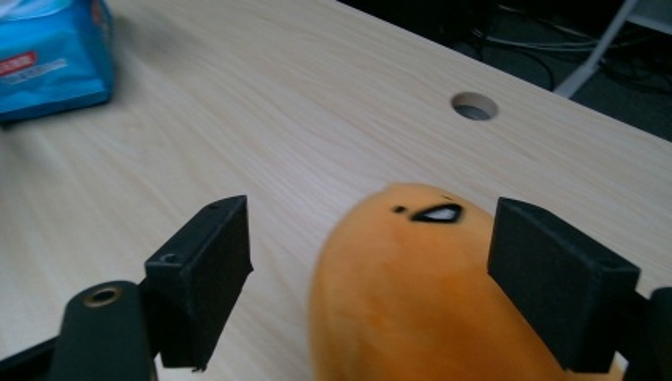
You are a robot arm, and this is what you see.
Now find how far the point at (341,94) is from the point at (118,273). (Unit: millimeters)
about 261 millimetres
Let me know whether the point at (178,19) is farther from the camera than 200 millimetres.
yes
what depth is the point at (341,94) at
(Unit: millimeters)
about 368 millimetres
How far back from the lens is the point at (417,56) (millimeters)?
about 422 millimetres
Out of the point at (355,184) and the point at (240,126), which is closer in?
the point at (355,184)
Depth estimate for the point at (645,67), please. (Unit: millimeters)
about 1686 millimetres
